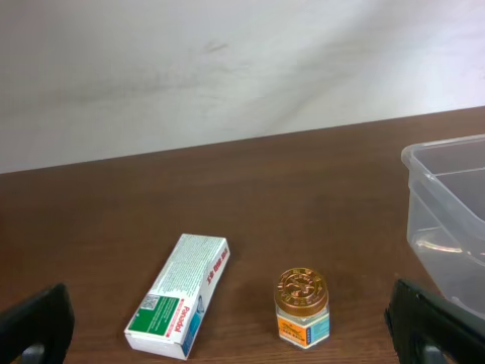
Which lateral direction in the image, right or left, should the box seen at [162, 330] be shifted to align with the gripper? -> right
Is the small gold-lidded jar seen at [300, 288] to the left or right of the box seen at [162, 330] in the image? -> right
